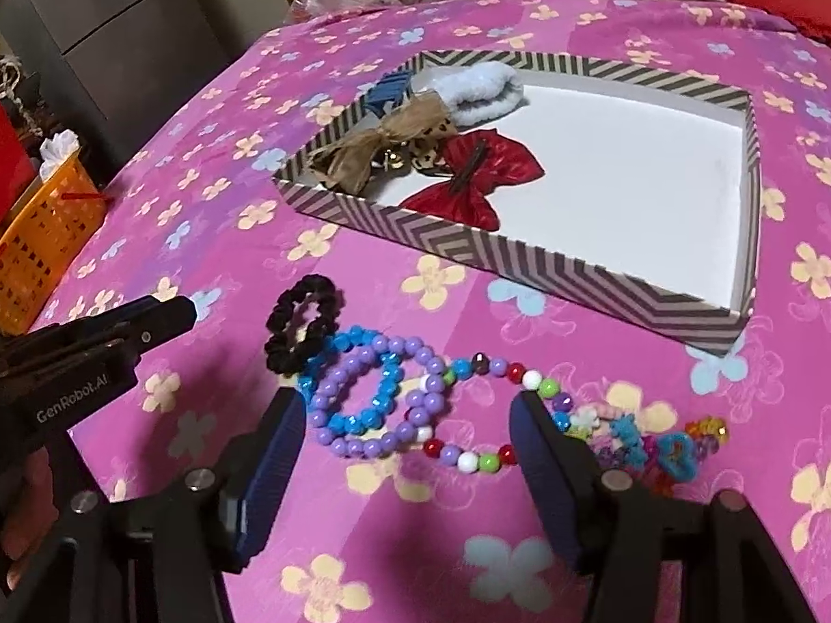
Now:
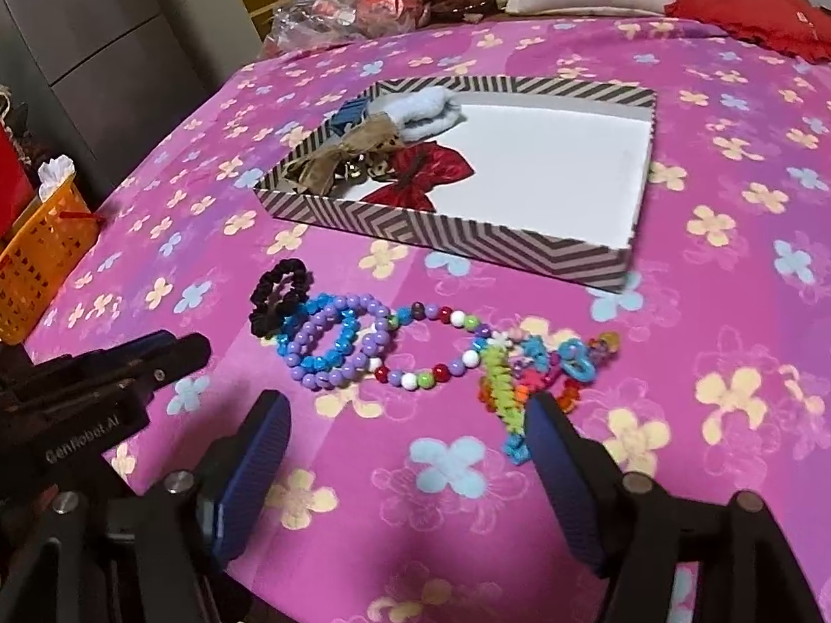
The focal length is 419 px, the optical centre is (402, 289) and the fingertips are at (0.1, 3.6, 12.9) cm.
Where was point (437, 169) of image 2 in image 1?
[500, 167]
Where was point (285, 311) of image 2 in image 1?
[310, 351]
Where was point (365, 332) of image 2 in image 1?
[411, 386]
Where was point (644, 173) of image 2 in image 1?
[748, 197]
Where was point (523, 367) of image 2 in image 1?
[611, 455]
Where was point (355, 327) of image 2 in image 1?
[397, 377]
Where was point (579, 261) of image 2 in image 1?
[689, 319]
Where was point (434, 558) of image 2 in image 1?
out of view
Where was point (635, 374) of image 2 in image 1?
[733, 465]
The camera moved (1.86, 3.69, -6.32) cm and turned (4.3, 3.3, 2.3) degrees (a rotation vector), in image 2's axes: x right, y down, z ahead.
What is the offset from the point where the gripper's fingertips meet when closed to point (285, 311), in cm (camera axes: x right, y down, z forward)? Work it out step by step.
In image 1: (310, 351)
Lens distortion: small
Without the rotation = (310, 351) rotated by (-4.3, -3.3, -2.3) degrees = (286, 389)
Disparity in y = 389 - 311 = 78 px
Pixels from centre = 389 - 289 = 100 px
Depth = (focal length · move down - pixels from centre · move ahead) / disparity = (419 · 3.69 - 100 · (-6.32)) / 78 = (1546.11 - (-632)) / 78 = 2178.11 / 78 = 27.9 cm
Right of the camera ≈ -8.0 cm
Down from the camera ≈ 1.5 cm
From the fingertips = (right, down, depth) - fingertips = (-8.0, 1.5, 27.9) - (0.1, 3.6, 12.9) = (-8.1, -2.1, 15.0) cm
If I closed now, would that point be between the fingertips? no
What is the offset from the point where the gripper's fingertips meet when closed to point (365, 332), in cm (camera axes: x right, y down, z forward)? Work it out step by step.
In image 1: (411, 386)
Lens distortion: small
Without the rotation = (411, 386) rotated by (-4.3, -3.3, -2.3) degrees = (391, 420)
Disparity in y = 420 - 332 = 88 px
Pixels from centre = 420 - 289 = 131 px
Depth = (focal length · move down - pixels from centre · move ahead) / disparity = (419 · 3.69 - 131 · (-6.32)) / 88 = (1546.11 - (-827.92)) / 88 = 2374.03 / 88 = 27.0 cm
Right of the camera = (x - centre x) · depth / focal length = (365 - 402) · 27.0 / 419 = -2.4 cm
Down from the camera = (y - centre y) · depth / focal length = (332 - 289) · 27.0 / 419 = 2.8 cm
From the fingertips = (right, down, depth) - fingertips = (-2.4, 2.8, 27.0) - (0.1, 3.6, 12.9) = (-2.5, -0.8, 14.1) cm
If I closed now, would that point be between the fingertips? no
